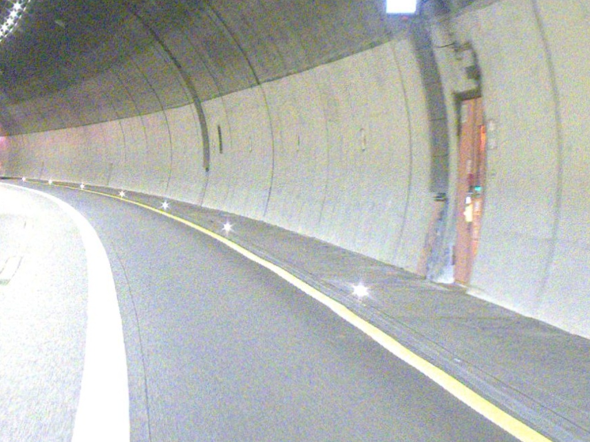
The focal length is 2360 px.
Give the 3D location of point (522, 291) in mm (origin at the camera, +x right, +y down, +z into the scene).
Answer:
(2241, 694, 23448)

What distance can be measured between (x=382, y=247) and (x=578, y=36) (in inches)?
577

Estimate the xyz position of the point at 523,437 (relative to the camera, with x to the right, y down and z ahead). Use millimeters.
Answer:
(1276, 1203, 13284)

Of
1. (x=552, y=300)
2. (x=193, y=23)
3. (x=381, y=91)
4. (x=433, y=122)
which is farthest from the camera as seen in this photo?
(x=193, y=23)

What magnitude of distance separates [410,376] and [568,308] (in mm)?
4502

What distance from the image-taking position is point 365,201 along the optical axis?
126ft

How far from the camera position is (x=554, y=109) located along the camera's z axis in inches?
887

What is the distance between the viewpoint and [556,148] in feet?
74.3

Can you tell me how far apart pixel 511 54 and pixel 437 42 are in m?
3.92

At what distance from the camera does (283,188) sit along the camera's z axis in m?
53.0

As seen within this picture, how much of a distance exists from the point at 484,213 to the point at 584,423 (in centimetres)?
1299

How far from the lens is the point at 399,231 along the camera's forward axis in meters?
33.6

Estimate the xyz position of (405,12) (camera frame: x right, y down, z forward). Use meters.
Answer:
(1.42, -2.67, 30.34)

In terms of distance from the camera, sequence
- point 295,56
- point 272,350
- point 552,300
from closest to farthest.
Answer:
1. point 272,350
2. point 552,300
3. point 295,56

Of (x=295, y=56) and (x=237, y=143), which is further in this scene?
(x=237, y=143)

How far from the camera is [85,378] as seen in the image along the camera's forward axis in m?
16.4

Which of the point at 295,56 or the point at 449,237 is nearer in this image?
the point at 449,237

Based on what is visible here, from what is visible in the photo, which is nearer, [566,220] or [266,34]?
[566,220]

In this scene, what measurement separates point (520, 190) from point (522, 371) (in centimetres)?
773

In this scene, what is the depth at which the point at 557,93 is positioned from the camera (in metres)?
22.3

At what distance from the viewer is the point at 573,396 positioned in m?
15.2

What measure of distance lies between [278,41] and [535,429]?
34103 mm

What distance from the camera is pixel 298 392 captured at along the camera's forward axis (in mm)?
15661
